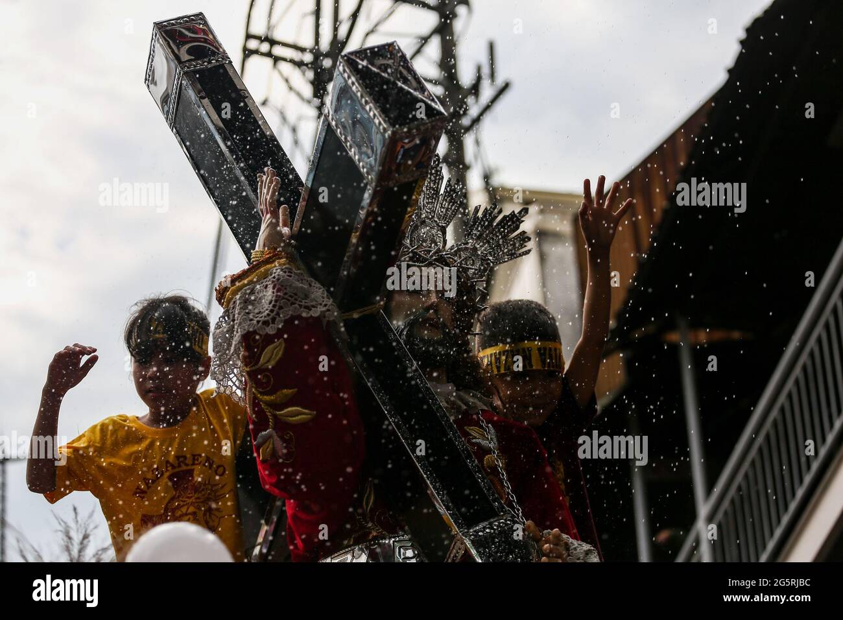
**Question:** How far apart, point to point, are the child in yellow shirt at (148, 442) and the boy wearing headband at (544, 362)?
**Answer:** approximately 0.98 m

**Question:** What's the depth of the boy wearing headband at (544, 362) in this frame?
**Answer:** approximately 3.04 m

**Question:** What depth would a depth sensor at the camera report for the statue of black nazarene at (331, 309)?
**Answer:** approximately 2.60 m

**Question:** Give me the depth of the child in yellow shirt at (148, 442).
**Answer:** approximately 2.80 m

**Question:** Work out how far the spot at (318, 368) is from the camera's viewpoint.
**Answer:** approximately 2.60 m

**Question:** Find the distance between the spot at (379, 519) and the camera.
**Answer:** approximately 2.68 m

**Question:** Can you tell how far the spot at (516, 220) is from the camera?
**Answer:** approximately 3.17 m

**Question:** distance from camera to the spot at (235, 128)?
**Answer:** approximately 2.76 m

